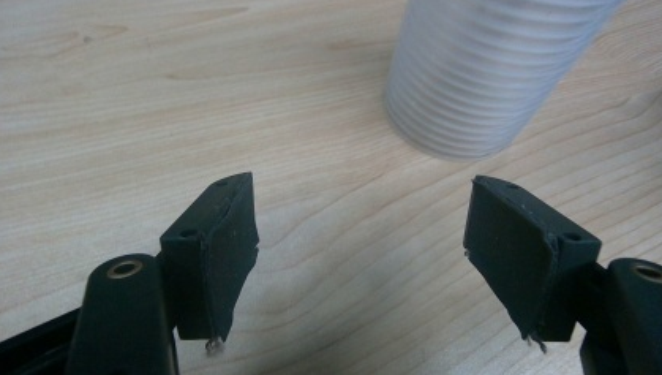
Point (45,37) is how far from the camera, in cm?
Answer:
Close to 18.5 cm.
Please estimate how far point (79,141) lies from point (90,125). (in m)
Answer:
About 0.010 m.
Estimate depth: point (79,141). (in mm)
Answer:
149 mm or so.
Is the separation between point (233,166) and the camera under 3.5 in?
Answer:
no
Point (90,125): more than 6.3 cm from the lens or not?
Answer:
yes
